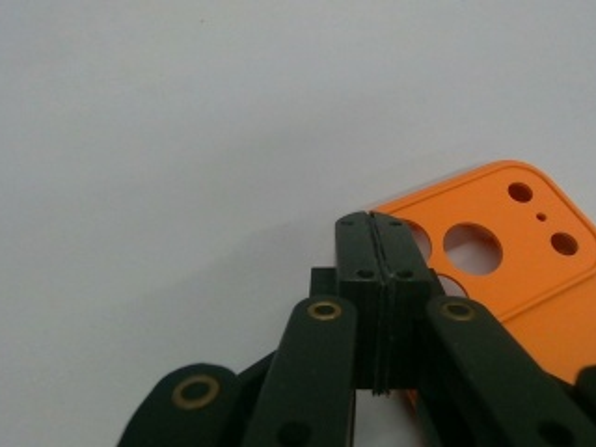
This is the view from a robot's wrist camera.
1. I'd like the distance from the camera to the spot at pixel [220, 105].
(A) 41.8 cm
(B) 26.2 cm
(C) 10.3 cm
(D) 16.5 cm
(D) 16.5 cm
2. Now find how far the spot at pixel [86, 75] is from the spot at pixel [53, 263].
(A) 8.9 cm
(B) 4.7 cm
(A) 8.9 cm
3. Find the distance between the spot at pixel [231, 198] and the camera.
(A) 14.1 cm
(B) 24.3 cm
(A) 14.1 cm
